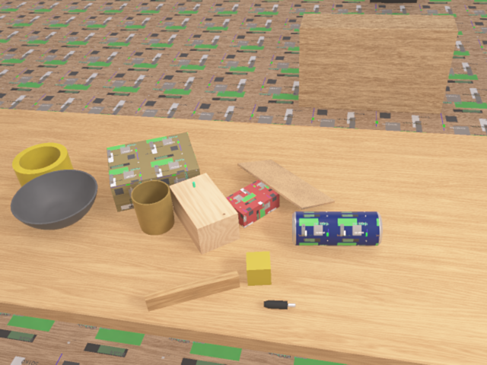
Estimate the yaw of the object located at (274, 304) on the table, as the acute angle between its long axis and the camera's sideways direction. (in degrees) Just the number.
6
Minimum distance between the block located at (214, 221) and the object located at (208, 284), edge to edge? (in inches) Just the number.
3
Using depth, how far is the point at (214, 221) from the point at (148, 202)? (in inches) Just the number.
6
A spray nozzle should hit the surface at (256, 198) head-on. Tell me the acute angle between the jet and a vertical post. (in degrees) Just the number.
0
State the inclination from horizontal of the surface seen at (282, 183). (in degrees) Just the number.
22
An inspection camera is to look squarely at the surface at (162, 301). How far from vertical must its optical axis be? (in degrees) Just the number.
90
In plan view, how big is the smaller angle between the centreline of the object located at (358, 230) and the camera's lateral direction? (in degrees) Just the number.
4
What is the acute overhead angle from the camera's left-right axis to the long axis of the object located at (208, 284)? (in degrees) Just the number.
16
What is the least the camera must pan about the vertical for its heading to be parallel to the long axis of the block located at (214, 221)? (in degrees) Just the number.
25
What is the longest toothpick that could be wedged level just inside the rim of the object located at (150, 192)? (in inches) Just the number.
2
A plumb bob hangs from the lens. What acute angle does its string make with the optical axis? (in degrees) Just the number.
51
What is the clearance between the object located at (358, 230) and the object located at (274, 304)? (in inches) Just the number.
4
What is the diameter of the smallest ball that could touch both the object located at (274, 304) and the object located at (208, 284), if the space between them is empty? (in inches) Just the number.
2
